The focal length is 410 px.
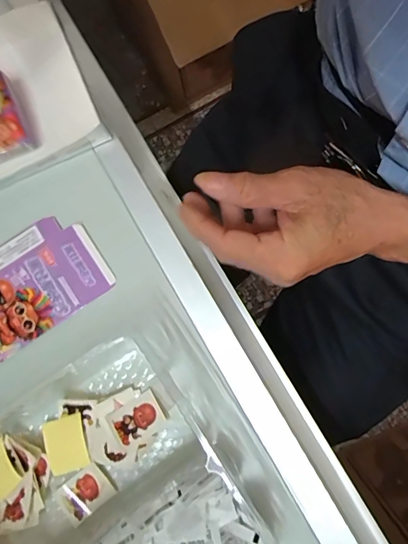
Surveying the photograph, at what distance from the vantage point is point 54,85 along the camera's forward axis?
0.352 m

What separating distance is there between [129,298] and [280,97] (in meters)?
0.243

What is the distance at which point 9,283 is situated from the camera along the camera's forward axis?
0.348m

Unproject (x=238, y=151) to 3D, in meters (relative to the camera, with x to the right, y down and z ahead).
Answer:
(0.036, -0.125, 0.407)

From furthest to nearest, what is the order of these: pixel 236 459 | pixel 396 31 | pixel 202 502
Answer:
pixel 236 459 > pixel 202 502 > pixel 396 31

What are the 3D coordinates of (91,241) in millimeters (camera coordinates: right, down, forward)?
(-95, -27, 349)

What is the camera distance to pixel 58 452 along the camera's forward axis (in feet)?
1.089

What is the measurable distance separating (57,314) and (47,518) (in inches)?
6.05

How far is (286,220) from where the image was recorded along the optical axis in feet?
0.854

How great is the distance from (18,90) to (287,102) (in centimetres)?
24.9

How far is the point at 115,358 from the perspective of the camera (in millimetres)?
338

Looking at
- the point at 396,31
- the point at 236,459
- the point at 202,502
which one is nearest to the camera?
the point at 396,31

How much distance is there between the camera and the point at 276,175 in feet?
0.853

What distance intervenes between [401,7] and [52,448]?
1.246ft

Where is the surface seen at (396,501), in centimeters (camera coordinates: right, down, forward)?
(32.0, 37.6, 69.3)

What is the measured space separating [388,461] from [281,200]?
2.552ft

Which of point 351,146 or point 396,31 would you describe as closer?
point 396,31

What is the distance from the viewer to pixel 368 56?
0.758 feet

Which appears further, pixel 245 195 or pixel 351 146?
pixel 351 146

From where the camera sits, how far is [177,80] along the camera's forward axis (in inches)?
42.17

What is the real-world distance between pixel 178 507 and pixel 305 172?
0.244 meters

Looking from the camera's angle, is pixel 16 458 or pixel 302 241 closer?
pixel 302 241

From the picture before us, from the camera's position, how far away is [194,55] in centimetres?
67.5
